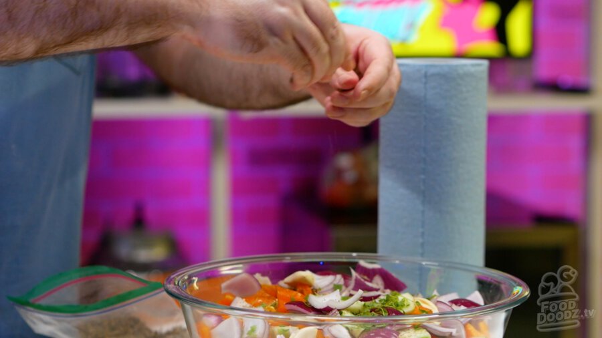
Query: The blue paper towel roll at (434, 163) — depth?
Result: 1183 mm.
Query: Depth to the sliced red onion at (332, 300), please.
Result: 1006 mm.
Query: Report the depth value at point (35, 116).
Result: 1280 mm.
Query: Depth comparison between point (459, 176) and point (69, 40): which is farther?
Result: Point (459, 176).
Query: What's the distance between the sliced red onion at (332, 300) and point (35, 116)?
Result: 444 mm.
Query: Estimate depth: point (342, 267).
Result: 1109 mm.
